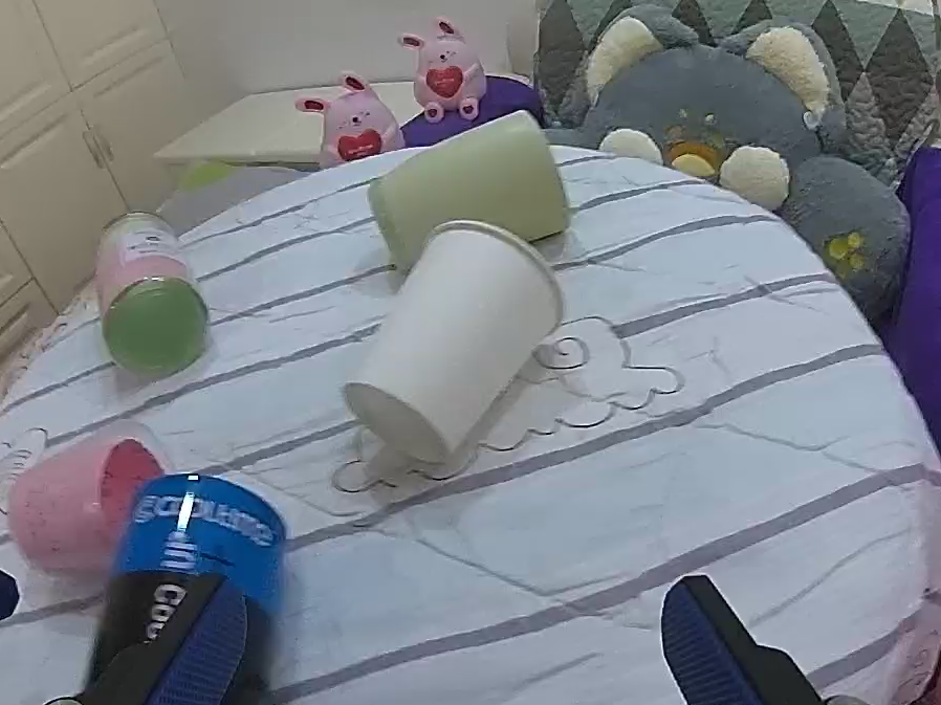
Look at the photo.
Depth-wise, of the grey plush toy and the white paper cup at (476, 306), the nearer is the white paper cup.
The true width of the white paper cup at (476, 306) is 59 mm.
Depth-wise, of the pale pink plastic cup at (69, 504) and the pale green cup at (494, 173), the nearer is the pale pink plastic cup.
